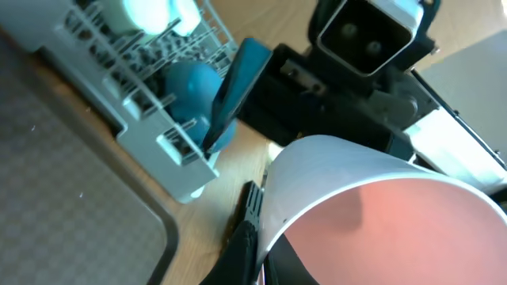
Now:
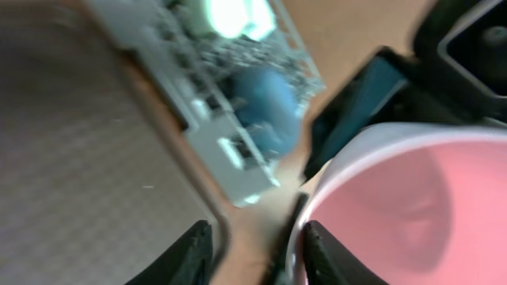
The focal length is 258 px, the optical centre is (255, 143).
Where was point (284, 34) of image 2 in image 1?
[213, 28]
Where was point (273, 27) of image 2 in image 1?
[201, 21]
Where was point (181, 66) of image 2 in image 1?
[103, 65]
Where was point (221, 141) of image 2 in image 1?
[156, 139]
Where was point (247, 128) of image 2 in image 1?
[183, 124]
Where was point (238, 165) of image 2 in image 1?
[178, 162]
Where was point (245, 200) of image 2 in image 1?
[190, 195]
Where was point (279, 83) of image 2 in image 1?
[210, 76]
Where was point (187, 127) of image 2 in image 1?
[120, 129]
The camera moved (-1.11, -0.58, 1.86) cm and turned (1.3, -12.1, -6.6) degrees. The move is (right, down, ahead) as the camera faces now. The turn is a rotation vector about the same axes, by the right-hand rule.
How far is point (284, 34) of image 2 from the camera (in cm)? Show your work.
Match in image 1: (213, 28)
Lens distortion: small
Without the rotation = (213, 28) rotated by (-1.3, 12.1, 6.6) degrees = (281, 35)
Shift in x = 281 - 284 = -3 px, too small to triangulate
Depth by eye ≈ 74.5 cm
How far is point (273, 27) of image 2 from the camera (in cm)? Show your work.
Match in image 1: (201, 21)
Lens distortion: small
Without the rotation = (201, 21) rotated by (-1.3, 12.1, 6.6) degrees = (270, 28)
Shift in x = 270 - 273 = -3 px, too small to triangulate
Depth by eye ≈ 72.1 cm
